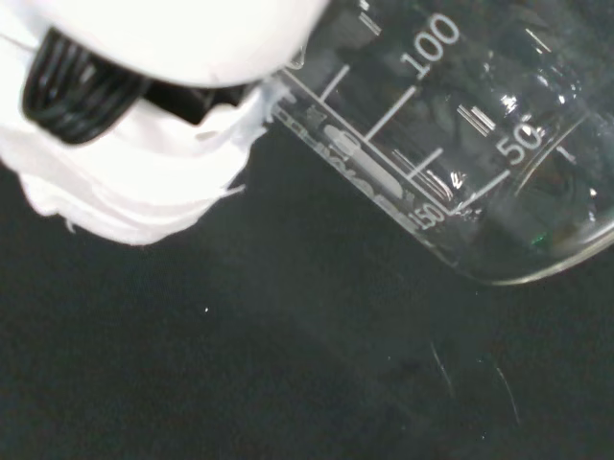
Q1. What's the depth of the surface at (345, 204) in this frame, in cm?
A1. ~26.8 centimetres.

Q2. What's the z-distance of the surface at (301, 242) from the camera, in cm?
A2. ~25.6 centimetres.

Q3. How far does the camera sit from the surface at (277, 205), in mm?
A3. ~254 millimetres.

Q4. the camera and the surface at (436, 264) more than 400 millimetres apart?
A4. No.

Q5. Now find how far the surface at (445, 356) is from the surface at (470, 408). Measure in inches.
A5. ~1.1 inches.

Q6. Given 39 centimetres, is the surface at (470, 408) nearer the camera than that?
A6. Yes.

